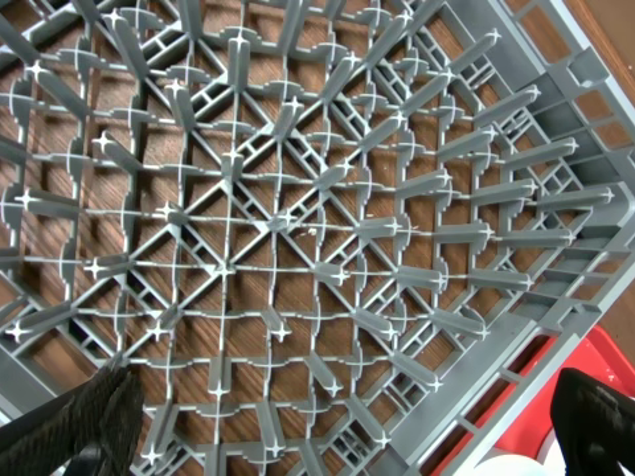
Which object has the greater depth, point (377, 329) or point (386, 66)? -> Point (386, 66).
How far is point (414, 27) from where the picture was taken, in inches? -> Approximately 14.8 inches.
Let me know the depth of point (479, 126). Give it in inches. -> Approximately 15.5 inches.
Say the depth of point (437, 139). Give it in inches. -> Approximately 15.4 inches.
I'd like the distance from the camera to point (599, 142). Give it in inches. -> Approximately 14.3 inches.
